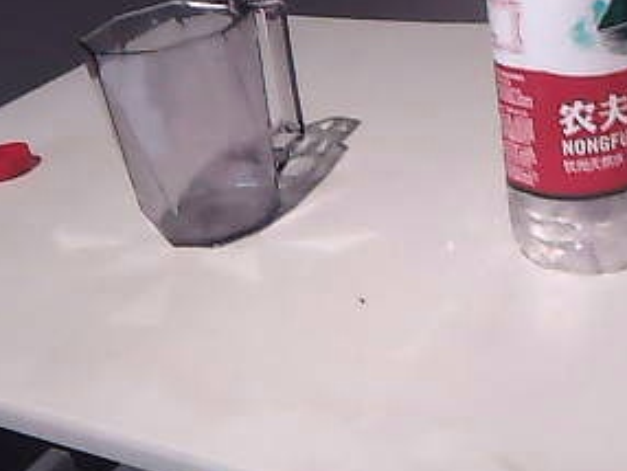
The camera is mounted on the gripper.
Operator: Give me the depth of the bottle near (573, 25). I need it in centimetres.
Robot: About 35 cm.
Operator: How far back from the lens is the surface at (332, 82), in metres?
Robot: Depth: 0.66 m.
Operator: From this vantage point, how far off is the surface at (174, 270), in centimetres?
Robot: I'd estimate 47 cm.
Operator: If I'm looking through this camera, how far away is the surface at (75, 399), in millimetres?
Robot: Roughly 396 mm from the viewpoint.
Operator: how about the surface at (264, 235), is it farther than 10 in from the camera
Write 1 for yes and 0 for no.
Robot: 1
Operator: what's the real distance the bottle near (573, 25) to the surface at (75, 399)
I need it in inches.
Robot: Looks like 9 in.
